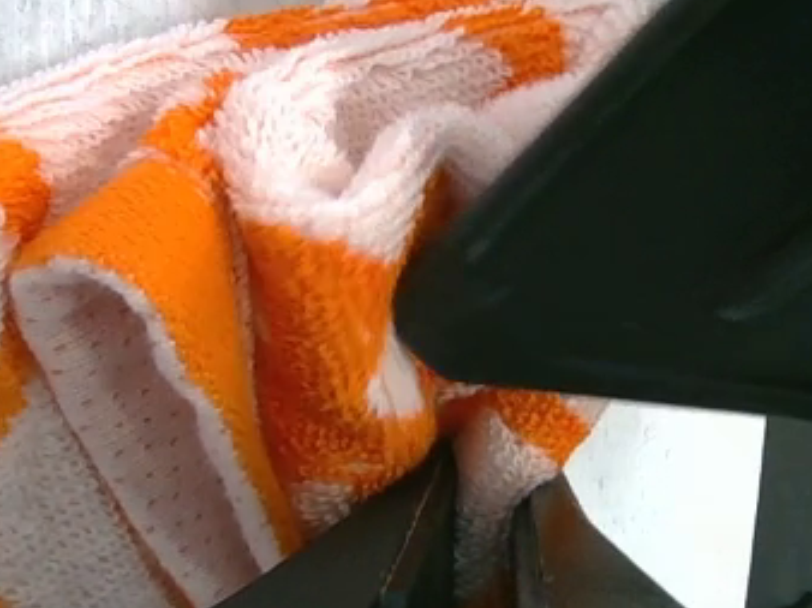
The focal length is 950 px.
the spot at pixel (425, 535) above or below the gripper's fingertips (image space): below
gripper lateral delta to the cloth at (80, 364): 0.038 meters left
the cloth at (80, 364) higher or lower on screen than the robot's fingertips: higher
